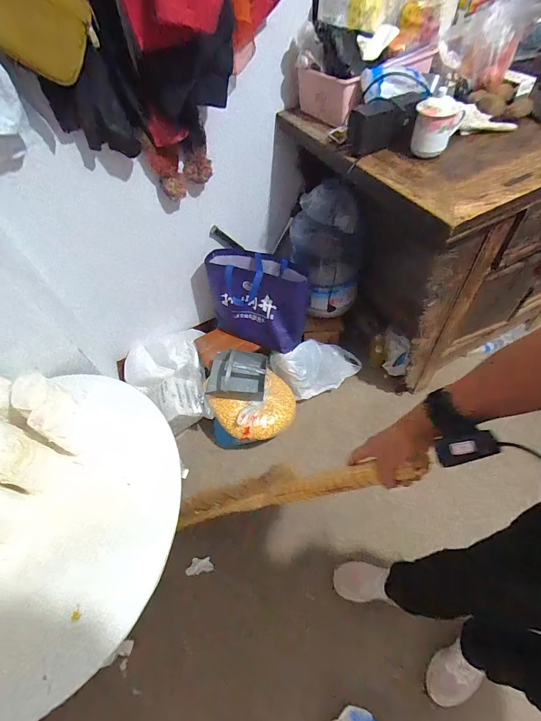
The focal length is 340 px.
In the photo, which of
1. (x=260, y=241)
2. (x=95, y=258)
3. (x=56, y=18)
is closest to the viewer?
(x=56, y=18)

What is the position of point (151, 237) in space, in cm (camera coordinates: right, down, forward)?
(-39.0, -40.3, 111.0)

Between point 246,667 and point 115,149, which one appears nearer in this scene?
point 115,149

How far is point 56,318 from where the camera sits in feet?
3.204

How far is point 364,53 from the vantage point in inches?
31.30

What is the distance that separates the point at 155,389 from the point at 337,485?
0.854 m

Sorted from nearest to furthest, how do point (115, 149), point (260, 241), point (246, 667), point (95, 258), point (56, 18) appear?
point (56, 18), point (115, 149), point (246, 667), point (95, 258), point (260, 241)

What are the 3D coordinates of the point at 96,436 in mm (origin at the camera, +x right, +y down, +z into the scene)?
(-483, 210, 938)

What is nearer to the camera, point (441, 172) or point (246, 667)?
point (441, 172)

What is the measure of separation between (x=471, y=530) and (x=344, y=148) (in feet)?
3.672

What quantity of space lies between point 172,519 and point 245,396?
0.418 m

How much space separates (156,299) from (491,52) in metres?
1.216

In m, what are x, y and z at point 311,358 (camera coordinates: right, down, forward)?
(0.144, -0.007, 1.185)

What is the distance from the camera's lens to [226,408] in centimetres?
113.0

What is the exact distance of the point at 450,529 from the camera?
3.332ft

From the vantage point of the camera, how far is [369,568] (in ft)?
3.169

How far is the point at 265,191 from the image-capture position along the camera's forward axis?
3.624ft

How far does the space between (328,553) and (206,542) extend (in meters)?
0.382

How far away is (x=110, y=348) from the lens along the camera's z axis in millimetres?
1307

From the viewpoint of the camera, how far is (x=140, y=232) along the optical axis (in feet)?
3.561

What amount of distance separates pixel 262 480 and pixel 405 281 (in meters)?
0.834

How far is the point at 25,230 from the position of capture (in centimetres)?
91.6

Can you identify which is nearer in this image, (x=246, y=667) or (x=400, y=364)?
(x=246, y=667)
